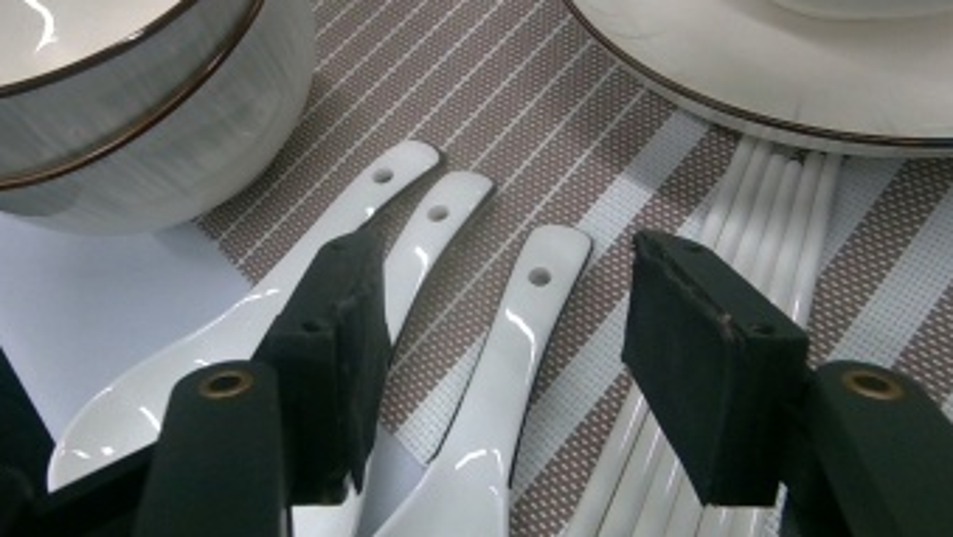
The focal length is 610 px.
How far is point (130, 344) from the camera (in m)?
0.19
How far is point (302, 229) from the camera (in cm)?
19.4
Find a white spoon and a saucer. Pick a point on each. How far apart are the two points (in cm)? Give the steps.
White spoon: pixel (116, 423), depth ≈ 15.9 cm
Saucer: pixel (915, 85), depth ≈ 15.7 cm
Gap in the image plane ≈ 22.6 cm
Depth gap = 15.9 − 15.7 = 0.2 cm
Total distance = √(gap in the image plane² + depth gap²) = √(22.6² + 0.2²) = 22.6 cm
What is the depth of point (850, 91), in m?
0.16
